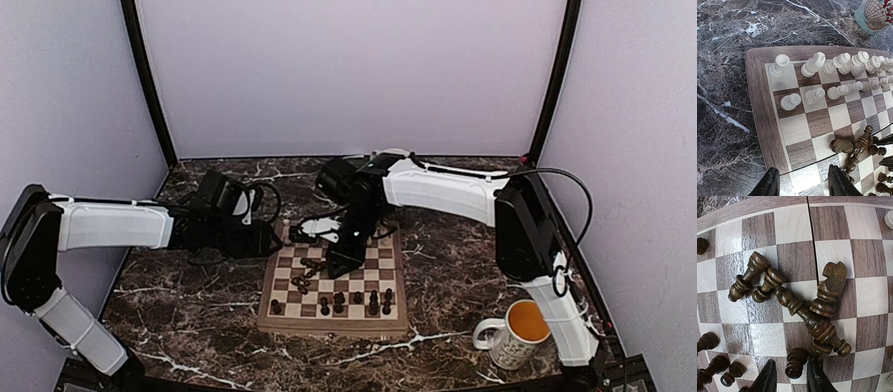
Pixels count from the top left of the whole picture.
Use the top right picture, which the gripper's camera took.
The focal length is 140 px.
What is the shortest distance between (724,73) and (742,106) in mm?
48

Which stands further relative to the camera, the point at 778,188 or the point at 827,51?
the point at 827,51

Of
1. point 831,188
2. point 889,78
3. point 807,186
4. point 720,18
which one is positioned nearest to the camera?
point 831,188

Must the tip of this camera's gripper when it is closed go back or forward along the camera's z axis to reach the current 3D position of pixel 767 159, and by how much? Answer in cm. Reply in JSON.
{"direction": "forward", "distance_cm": 4.0}

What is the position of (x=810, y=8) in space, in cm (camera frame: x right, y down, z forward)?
(2.8, -17.0, 22.8)

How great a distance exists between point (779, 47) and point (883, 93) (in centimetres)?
18.8

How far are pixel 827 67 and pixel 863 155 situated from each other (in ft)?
0.44

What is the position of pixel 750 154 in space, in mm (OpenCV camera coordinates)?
(-52, 67, 150)

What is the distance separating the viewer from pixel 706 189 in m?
0.12

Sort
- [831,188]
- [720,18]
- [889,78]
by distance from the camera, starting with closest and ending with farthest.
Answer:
1. [831,188]
2. [720,18]
3. [889,78]

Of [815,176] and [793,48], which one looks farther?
[793,48]

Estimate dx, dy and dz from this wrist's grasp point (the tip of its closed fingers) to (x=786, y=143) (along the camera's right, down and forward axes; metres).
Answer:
(-0.016, -0.007, 0.050)

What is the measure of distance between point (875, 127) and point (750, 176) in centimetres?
19.1

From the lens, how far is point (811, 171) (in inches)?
5.68

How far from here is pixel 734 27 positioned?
0.17 metres

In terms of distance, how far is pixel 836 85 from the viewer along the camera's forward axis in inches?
7.03

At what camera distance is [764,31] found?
18.6 cm

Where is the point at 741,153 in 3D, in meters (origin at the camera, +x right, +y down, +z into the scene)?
(-0.063, 0.064, 0.147)

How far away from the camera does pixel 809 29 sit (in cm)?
21.4

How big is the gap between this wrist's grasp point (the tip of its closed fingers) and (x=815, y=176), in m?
0.07

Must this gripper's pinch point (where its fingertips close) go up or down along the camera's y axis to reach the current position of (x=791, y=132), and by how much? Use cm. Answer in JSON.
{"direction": "up", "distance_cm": 1.8}

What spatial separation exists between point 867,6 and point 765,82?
0.26m

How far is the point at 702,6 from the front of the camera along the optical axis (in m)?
0.16

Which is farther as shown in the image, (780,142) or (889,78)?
(889,78)

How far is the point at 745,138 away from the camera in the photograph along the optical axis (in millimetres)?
152

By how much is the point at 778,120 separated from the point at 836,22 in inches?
8.69

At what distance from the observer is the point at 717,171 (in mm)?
132
